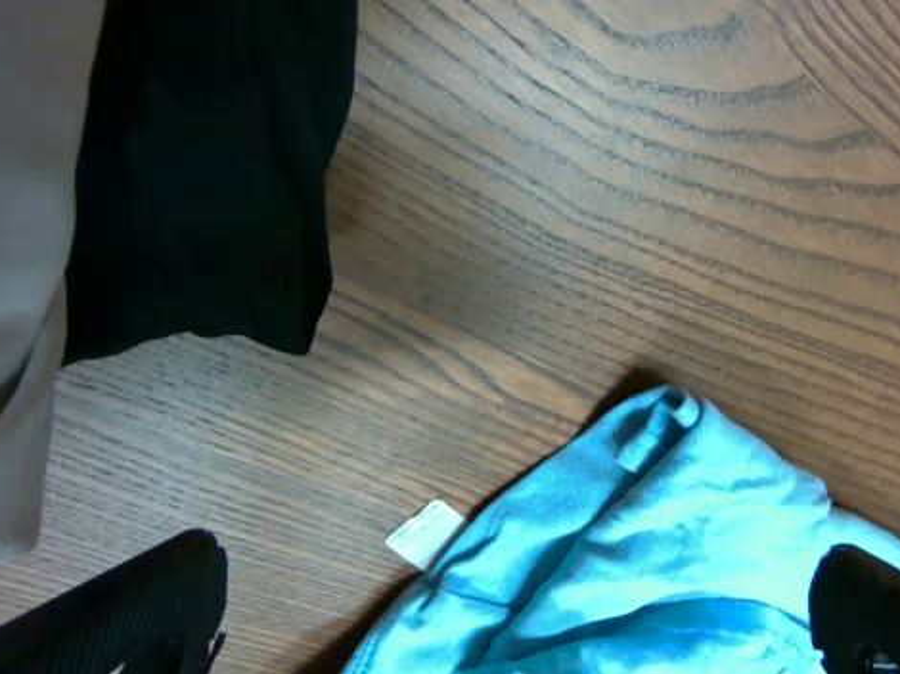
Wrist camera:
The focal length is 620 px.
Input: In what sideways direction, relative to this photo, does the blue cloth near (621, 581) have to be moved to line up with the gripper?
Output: Left.
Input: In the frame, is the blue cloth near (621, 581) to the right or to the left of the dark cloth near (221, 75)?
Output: Right.
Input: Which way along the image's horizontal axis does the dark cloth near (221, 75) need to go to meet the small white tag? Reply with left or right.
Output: Right.
